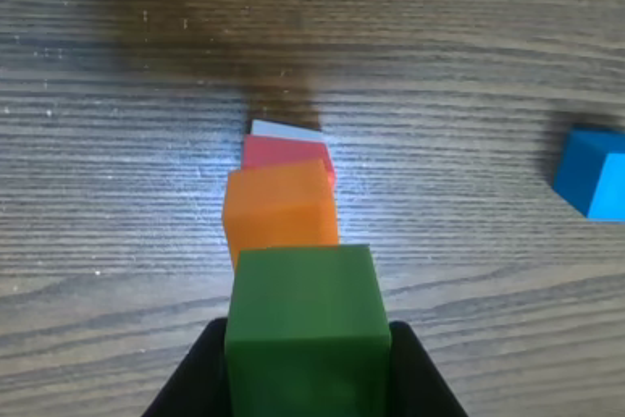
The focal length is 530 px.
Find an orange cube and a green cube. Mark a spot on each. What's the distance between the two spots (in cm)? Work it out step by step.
Orange cube: at (280, 206), depth ≈ 12.2 cm
Green cube: at (309, 327), depth ≈ 8.6 cm
Gap in the image plane ≈ 2.0 cm
Depth gap = 12.2 - 8.6 = 3.6 cm
Straight-line distance = √(gap in the image plane² + depth gap²) = √(2.0² + 3.6²) = 4.1 cm
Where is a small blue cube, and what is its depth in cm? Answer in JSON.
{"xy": [614, 170], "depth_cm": 18.2}
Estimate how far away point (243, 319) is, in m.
0.09
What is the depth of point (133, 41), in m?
0.18
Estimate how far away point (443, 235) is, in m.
0.22
